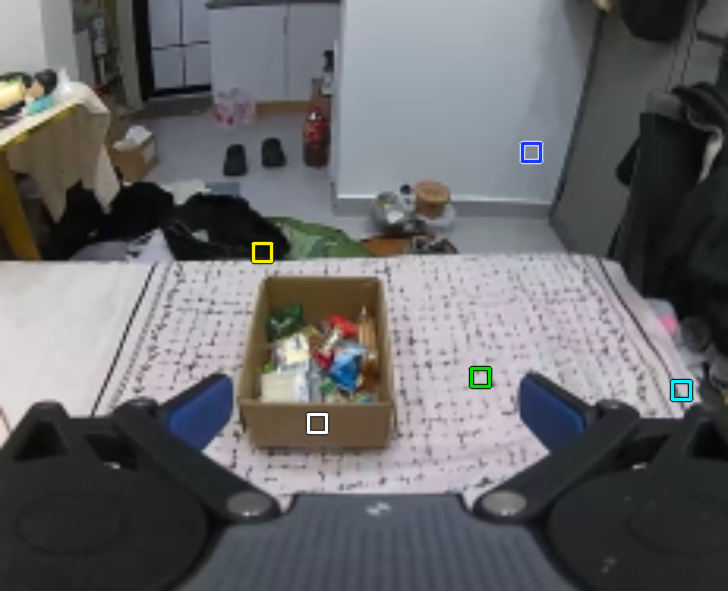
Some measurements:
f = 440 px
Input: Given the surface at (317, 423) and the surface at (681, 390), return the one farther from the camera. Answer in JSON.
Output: {"answer": "surface at (681, 390)"}
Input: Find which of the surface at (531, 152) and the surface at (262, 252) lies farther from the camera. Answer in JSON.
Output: {"answer": "surface at (531, 152)"}
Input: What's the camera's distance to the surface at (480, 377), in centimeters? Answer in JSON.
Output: {"answer_cm": 55.8}
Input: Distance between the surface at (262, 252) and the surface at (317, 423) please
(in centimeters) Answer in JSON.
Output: {"answer_cm": 96.8}
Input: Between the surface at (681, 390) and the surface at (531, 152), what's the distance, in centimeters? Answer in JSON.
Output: {"answer_cm": 130.1}
